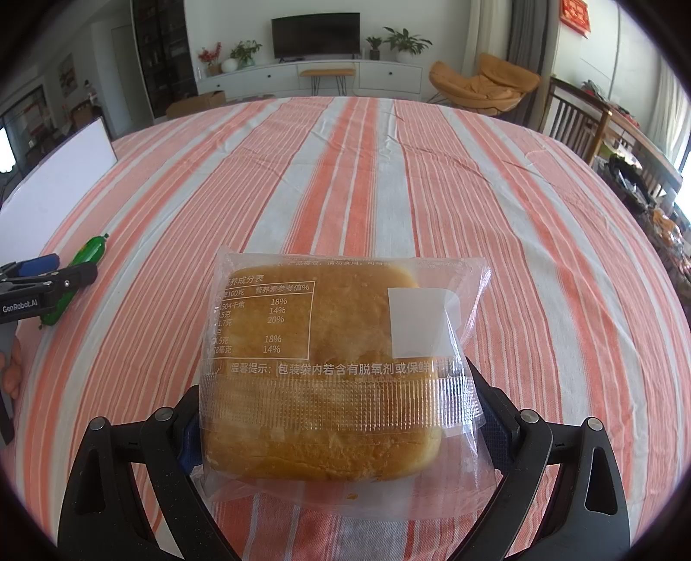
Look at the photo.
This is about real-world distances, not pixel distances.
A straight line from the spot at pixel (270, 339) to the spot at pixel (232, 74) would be 3.08 meters long.
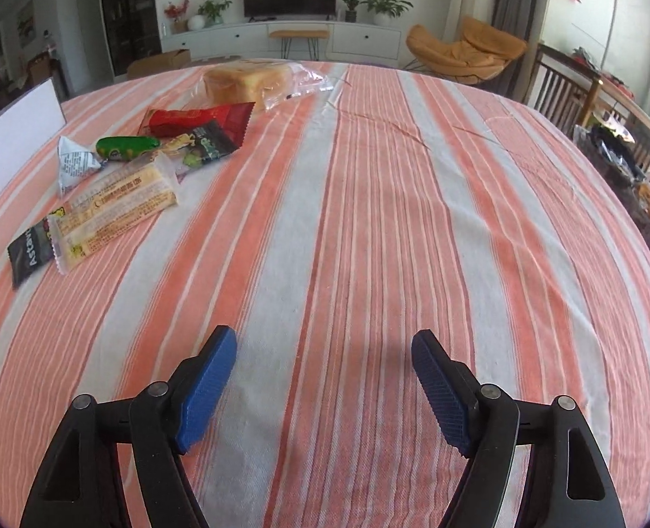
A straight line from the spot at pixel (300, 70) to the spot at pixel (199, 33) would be 2.87 meters long.
